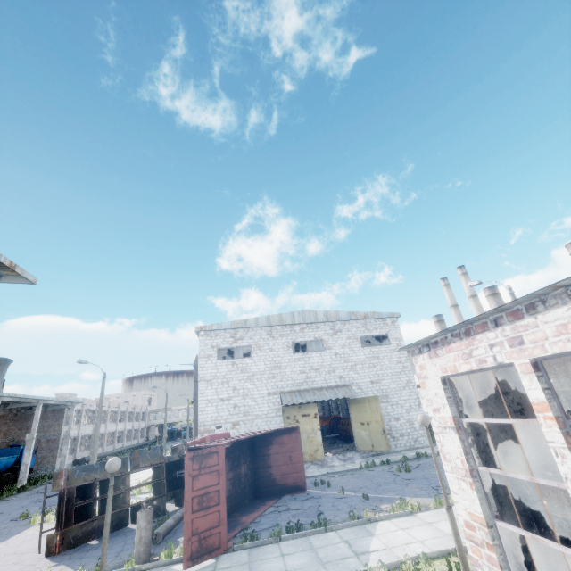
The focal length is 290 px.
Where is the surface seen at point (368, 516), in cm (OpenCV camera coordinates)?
(305, 842, 1042)

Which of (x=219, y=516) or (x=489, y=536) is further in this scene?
(x=219, y=516)

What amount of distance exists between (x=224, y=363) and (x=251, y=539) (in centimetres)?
1474

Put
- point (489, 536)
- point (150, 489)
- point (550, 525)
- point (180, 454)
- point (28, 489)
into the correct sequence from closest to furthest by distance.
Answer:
point (489, 536) → point (550, 525) → point (180, 454) → point (150, 489) → point (28, 489)

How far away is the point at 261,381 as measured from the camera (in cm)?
2355

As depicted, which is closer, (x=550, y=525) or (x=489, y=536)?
(x=489, y=536)

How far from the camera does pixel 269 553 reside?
29.3 ft

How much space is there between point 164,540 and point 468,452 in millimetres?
11961

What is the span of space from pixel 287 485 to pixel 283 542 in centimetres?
562

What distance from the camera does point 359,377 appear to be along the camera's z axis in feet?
81.5

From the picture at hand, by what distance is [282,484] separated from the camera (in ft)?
48.9

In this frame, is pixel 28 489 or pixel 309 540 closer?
pixel 309 540

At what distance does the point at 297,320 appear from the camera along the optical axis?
84.8 ft

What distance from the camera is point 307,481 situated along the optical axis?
672 inches

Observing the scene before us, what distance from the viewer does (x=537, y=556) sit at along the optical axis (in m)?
5.10

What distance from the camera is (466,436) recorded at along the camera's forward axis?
5309 millimetres

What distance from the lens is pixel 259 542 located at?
375 inches

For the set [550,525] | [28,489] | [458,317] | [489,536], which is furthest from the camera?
[458,317]

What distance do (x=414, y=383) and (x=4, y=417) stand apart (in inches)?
1923

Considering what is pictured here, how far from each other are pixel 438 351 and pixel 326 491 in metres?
12.9

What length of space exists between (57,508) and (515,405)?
16158mm

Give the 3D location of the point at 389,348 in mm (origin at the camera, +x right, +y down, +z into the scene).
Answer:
(9591, 5804, 26344)

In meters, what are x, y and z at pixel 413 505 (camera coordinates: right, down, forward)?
(4.83, 8.30, 10.77)
